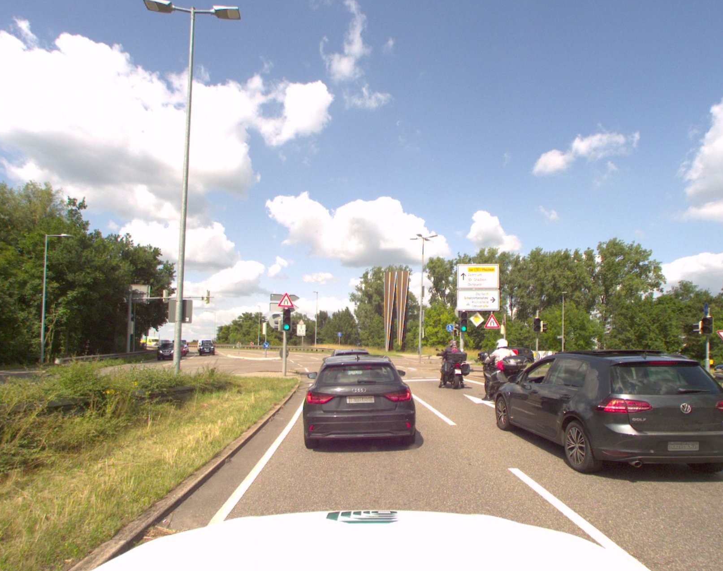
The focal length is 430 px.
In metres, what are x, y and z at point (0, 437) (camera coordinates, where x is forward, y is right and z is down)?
(4.60, -4.02, 1.66)

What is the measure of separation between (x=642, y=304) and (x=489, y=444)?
85.5 meters

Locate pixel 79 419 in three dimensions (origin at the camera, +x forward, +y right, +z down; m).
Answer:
(5.49, -3.71, 1.74)

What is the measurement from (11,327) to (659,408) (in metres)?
33.4

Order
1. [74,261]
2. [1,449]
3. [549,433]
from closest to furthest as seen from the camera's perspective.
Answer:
[1,449] < [549,433] < [74,261]

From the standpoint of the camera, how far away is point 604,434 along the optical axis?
15.5 ft

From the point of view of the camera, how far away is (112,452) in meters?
5.32

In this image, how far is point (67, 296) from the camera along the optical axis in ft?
101

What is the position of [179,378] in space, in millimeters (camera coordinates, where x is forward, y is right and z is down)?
(9882, -4242, 2155)

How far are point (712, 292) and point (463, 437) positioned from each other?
9485 cm

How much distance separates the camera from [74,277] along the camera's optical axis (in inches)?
1241

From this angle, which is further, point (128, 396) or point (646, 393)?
point (128, 396)

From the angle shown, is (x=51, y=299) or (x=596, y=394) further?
(x=51, y=299)

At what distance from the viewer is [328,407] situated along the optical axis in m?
6.10

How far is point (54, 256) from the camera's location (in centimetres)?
3027

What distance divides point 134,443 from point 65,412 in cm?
98

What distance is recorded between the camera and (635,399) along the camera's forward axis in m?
4.66

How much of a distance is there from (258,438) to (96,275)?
29852 millimetres

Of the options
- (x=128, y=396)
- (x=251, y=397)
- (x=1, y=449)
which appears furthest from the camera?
(x=251, y=397)

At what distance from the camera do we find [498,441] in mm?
6616

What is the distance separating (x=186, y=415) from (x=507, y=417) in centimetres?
606

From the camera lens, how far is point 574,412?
17.3 ft

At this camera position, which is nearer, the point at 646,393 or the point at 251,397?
the point at 646,393
